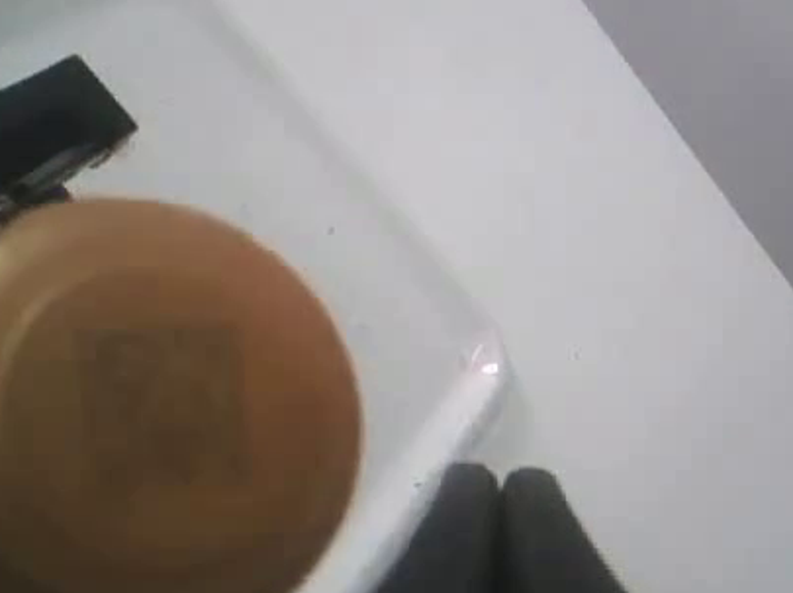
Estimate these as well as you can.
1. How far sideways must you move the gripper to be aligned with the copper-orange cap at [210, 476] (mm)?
left by 28
